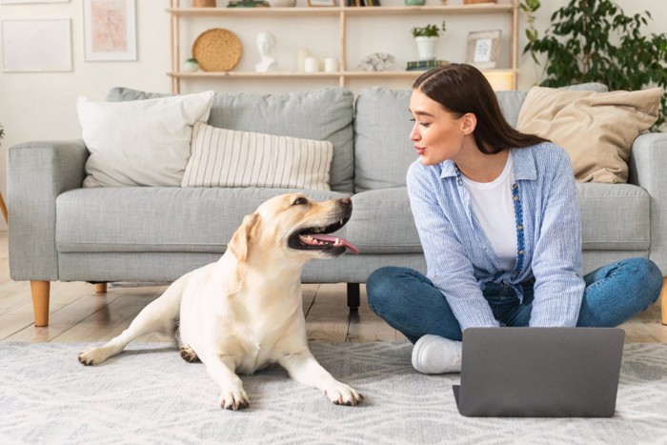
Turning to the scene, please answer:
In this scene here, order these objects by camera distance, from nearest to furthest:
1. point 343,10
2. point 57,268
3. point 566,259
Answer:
point 566,259 < point 57,268 < point 343,10

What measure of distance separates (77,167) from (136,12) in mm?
2805

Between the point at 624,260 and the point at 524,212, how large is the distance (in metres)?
0.31

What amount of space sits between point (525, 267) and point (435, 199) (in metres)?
0.29

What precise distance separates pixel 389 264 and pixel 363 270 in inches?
3.5

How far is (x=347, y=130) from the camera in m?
3.25

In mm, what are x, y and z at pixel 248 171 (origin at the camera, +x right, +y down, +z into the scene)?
(-325, -196, 2936)

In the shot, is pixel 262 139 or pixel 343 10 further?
pixel 343 10

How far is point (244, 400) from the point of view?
5.66ft

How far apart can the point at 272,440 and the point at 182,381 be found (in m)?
0.50

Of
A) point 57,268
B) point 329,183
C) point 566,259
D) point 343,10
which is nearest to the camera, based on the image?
point 566,259

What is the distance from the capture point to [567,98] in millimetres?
3053

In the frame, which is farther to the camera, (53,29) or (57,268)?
(53,29)

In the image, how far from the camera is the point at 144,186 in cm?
295

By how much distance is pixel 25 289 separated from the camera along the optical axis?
11.0 ft

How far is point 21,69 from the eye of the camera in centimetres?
543

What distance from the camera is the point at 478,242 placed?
198 cm

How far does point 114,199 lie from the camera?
265cm

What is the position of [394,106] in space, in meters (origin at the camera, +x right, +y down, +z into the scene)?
(0.26, -0.48, 3.21)

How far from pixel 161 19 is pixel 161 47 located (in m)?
0.19

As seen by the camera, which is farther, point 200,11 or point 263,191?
point 200,11

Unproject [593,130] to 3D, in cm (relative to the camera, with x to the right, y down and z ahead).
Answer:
(97, -34, 287)

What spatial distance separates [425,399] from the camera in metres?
1.79
